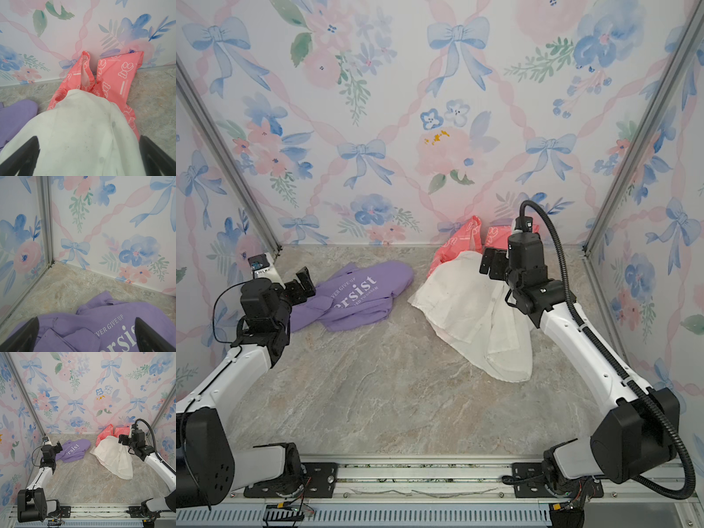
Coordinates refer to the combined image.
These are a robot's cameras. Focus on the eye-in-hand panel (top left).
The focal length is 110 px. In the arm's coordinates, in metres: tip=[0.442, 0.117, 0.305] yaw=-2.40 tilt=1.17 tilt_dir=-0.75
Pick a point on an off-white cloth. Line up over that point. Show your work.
Off-white cloth: at (82, 126)
Spot straight below the gripper: (103, 161)
Error right in the picture ≈ -0.039 m
Error up in the picture ≈ 0.058 m
Picture right, in the arm's axes = (cos(yaw), sin(yaw)) = (cos(-2.40), sin(-2.40)) = (-0.737, -0.675)
Picture up, in the arm's axes = (-sin(yaw), cos(yaw)) = (0.675, -0.737)
Move = error right × picture right + error up × picture up = -0.039 × (-0.737, -0.675) + 0.058 × (0.675, -0.737) = (0.068, -0.016) m
Goal = tip + move = (0.442, 0.117) + (0.068, -0.016) = (0.510, 0.101) m
Distance to move = √(0.068² + (-0.016)²) = 0.070 m
Lined up before the move (within 0.02 m)? 0.070 ≥ 0.02, so no
